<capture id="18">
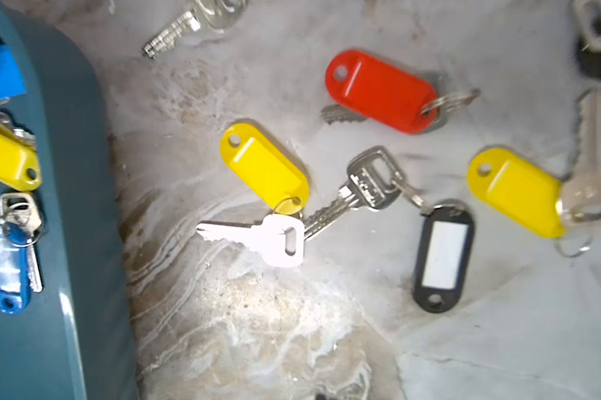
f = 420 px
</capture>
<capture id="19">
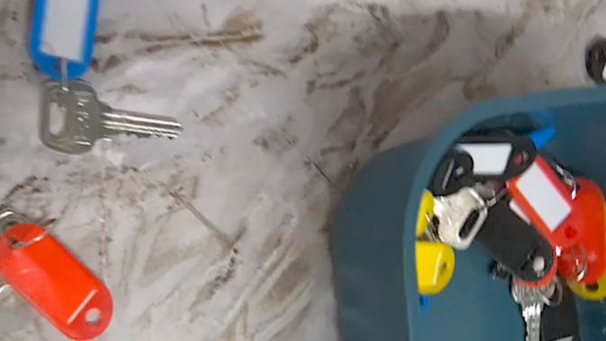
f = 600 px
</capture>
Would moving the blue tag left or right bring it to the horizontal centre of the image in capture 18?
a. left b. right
b
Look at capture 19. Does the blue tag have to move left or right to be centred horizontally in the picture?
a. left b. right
b
